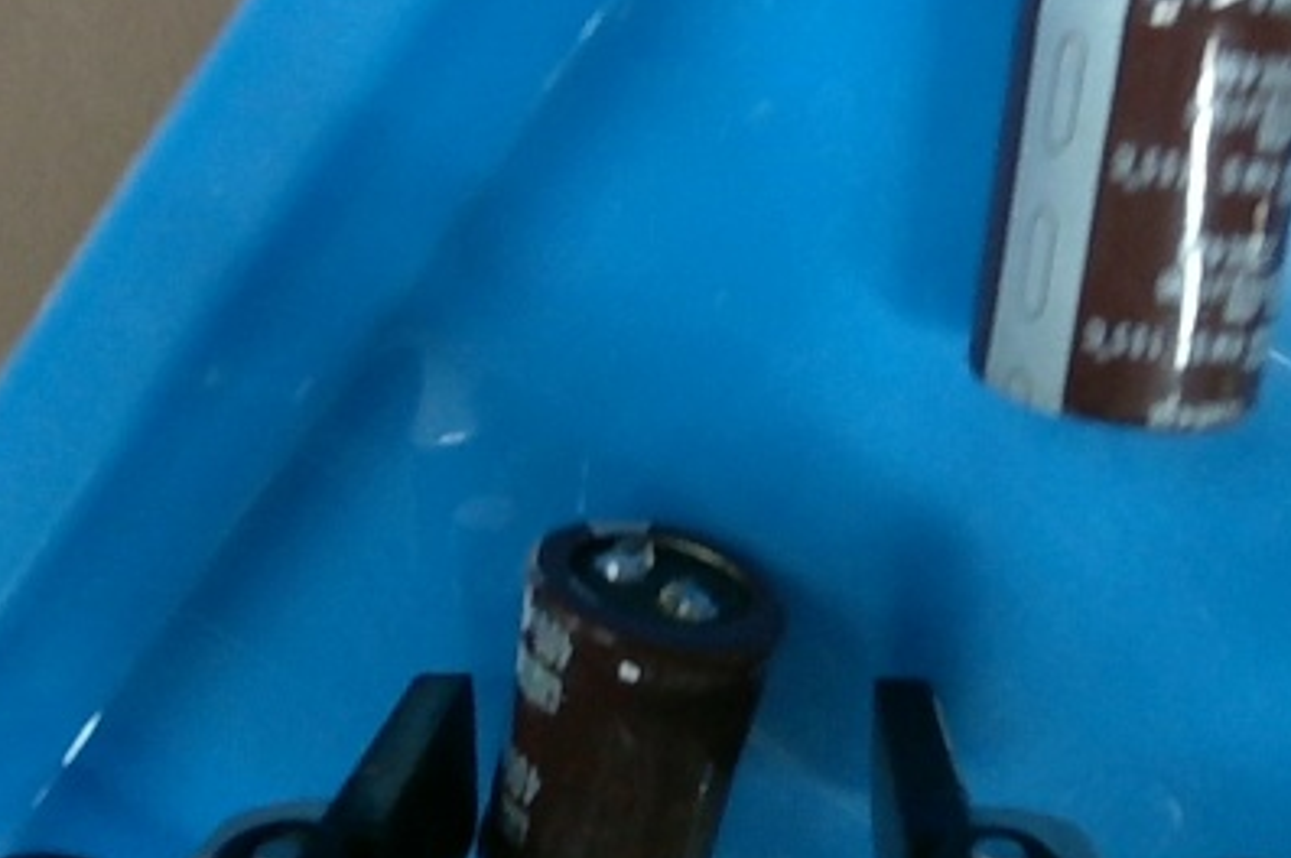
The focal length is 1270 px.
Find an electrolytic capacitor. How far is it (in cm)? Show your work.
Location: (612, 771)
Opposite edges: (495, 785), (717, 833)
Size in the image = √((717 - 495)² + (833 - 785)²) = 227 px
True size ≈ 2.4 cm
Depth = focal length × true size / size in the image = 1270 × 2.4 / 227 = 13.4 cm
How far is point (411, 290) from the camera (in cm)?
14.7
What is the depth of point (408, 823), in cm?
13.0
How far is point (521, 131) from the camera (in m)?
0.140
